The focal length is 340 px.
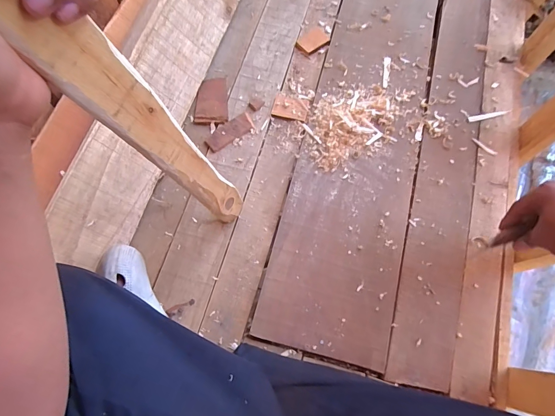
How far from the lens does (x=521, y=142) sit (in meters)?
0.625

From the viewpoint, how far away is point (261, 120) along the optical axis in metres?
0.618

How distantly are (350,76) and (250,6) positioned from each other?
265 mm

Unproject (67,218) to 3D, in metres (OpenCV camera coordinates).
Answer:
(-0.288, 0.014, 0.457)

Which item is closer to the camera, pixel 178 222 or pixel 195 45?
pixel 178 222

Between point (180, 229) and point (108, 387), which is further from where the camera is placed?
point (180, 229)

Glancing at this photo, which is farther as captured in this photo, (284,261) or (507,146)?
(507,146)

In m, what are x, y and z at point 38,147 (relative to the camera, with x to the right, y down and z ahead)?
(-0.328, -0.083, 0.453)

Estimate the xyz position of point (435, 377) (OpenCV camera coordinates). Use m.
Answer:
(0.219, 0.236, 0.492)

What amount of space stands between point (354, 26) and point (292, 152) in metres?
0.309

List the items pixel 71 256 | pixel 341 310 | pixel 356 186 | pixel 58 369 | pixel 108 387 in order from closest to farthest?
pixel 58 369 < pixel 108 387 < pixel 71 256 < pixel 341 310 < pixel 356 186

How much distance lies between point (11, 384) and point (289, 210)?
1.334 ft

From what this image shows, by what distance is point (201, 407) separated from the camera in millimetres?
324

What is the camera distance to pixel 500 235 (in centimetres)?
47.5

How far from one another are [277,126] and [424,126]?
258mm

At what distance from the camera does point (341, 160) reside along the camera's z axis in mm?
590

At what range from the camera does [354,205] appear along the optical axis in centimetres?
56.7

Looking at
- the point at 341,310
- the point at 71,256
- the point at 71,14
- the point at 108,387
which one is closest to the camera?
the point at 71,14

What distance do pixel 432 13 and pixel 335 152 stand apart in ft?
1.314

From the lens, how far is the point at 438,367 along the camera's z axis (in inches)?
19.54

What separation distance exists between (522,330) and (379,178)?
0.746 meters

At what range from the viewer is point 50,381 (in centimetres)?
23.9

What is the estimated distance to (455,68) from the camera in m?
0.669
